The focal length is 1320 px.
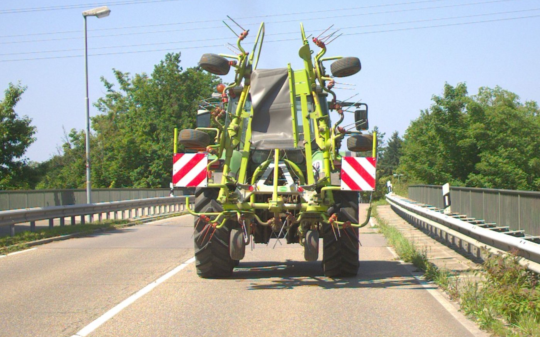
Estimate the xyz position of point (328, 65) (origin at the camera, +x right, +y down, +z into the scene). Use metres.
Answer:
(0.74, -1.31, 16.78)

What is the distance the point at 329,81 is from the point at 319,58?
0.45 m

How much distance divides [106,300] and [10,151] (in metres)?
38.5

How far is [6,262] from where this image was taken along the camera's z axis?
69.0 feet

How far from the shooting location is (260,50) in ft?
55.1

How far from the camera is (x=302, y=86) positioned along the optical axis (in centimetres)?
1598

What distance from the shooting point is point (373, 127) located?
1667cm

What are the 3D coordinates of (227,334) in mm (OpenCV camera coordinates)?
(-384, 1477, 11792)

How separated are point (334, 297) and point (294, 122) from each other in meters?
2.18

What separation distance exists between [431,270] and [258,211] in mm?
3932

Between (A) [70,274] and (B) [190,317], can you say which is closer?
(B) [190,317]

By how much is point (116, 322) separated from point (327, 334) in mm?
2185

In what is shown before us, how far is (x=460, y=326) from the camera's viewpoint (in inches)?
491

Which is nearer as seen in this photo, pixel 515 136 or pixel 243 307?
pixel 243 307

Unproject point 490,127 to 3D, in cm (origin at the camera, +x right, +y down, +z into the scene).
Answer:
(996, -184, 5936)

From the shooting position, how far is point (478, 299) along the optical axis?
13.4 m

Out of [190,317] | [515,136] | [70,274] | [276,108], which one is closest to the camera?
[190,317]

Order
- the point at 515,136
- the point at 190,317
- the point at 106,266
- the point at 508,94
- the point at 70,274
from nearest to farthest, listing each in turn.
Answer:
1. the point at 190,317
2. the point at 70,274
3. the point at 106,266
4. the point at 515,136
5. the point at 508,94

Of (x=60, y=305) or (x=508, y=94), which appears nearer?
(x=60, y=305)

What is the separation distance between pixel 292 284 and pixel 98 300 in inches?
119

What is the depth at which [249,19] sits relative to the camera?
16.8 metres

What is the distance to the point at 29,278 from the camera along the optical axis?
18003mm

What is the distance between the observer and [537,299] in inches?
473
